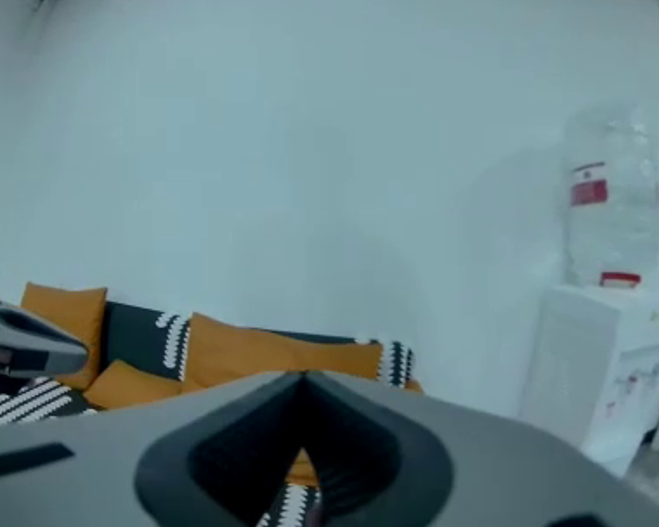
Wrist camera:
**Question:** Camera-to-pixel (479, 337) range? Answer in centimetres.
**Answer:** It's roughly 74.5 cm from the lens.

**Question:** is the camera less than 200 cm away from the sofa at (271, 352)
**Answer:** yes

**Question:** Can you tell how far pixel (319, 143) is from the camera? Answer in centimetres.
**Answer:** Roughly 74.1 cm.

